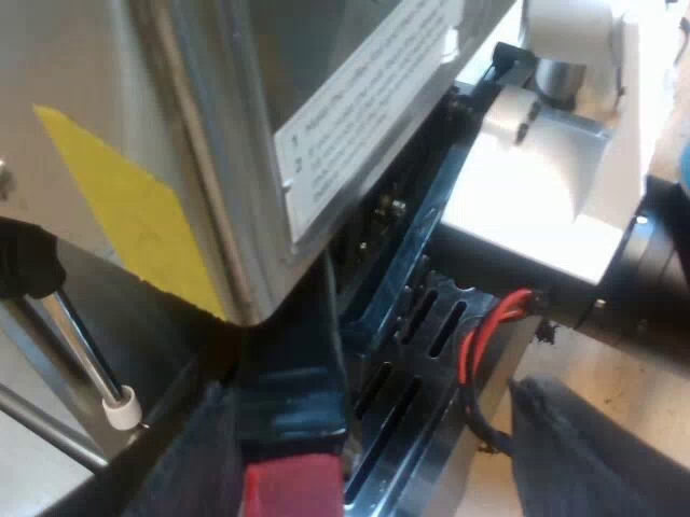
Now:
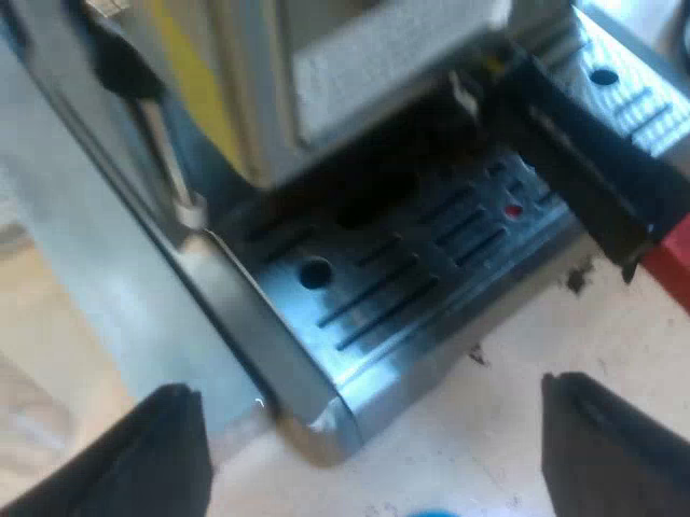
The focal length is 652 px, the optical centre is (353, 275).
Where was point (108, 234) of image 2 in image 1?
[25, 476]
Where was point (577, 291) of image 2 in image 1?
[551, 340]
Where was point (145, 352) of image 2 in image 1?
out of view
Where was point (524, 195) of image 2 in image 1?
hidden
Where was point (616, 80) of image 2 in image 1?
hidden
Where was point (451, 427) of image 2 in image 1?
out of view
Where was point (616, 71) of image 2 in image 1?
hidden
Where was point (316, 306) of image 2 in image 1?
hidden
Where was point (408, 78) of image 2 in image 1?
[383, 140]
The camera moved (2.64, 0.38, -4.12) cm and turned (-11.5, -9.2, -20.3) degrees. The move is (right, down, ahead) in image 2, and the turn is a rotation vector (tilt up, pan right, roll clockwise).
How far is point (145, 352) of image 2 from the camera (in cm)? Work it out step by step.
Match in image 1: out of view, so can't triangulate
Depth by eye ≈ 33.3 cm
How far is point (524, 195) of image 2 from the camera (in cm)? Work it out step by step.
Match in image 1: hidden, so can't triangulate
Depth by eye ≈ 36.9 cm
